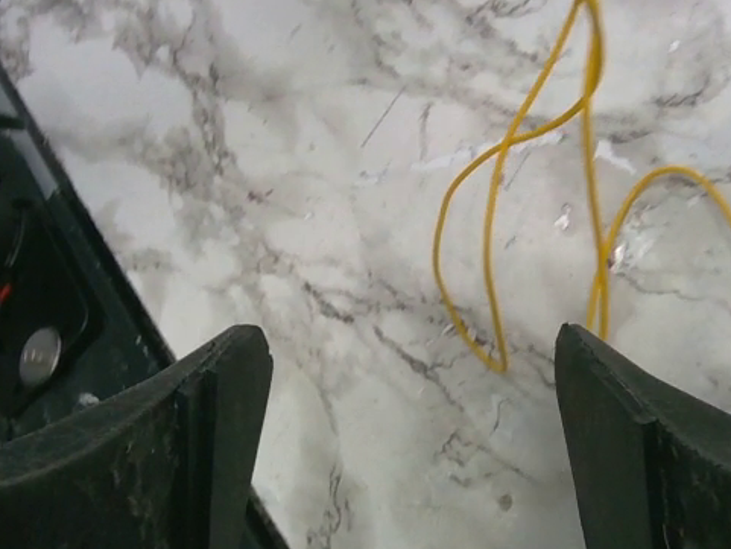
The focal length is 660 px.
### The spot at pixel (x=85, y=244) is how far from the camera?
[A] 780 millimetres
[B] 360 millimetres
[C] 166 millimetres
B

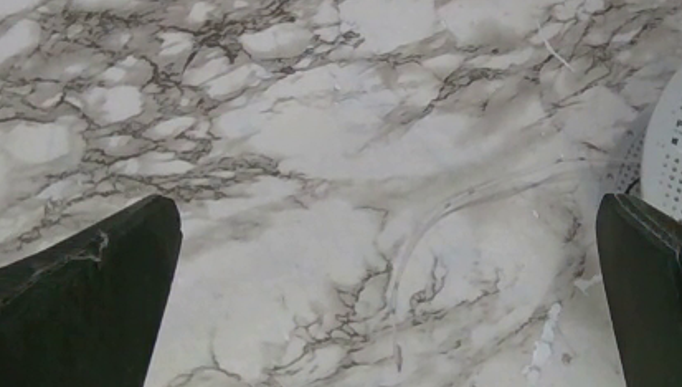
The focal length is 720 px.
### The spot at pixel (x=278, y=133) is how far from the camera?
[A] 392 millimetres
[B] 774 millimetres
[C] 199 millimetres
A

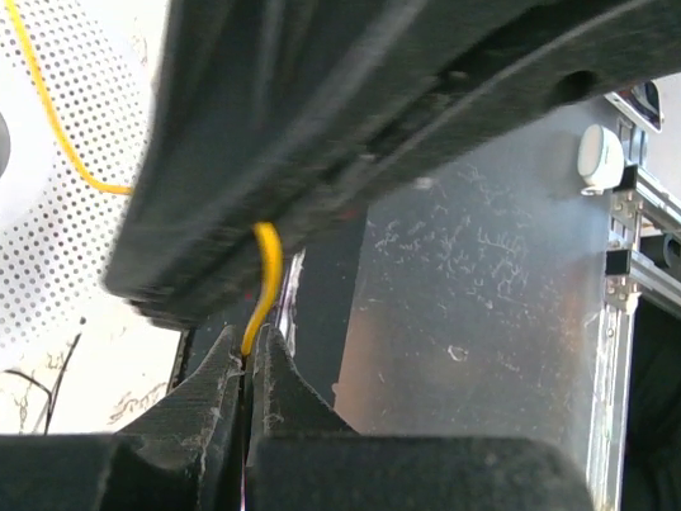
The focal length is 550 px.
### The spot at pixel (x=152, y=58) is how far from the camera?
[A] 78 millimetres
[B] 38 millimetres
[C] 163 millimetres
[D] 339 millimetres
D

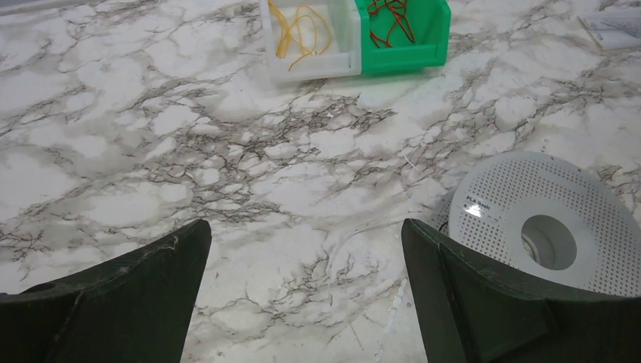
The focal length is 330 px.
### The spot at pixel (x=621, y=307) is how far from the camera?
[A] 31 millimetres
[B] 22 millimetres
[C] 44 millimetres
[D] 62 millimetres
C

